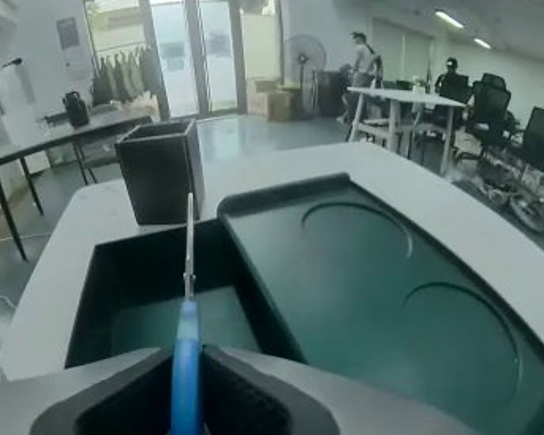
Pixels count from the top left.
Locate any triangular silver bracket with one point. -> not in frame
Camera-to-surface at (388, 158) range (metres)? A rough figure will do. -> 0.5
What's farther from the viewpoint: the container near (160, 168) or the surface at (185, 89)? -> surface at (185, 89)
how much further back is the surface at (109, 32) compared to the surface at (21, 147)
Answer in metres. A rough figure will do. -> 1.9
